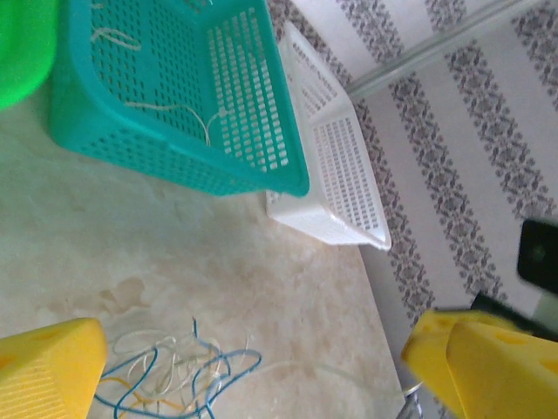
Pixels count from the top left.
Between the point at <493, 248> and the point at <108, 17>, the lens is nearest to the point at <108, 17>.
Of the point at <376, 257> and the point at <214, 190>, the one with the larger depth is the point at <376, 257>.
In this image, the depth of the point at <169, 116> is roughly 0.384 m.
The photo places the point at <469, 161> at a depth of 0.736 m.
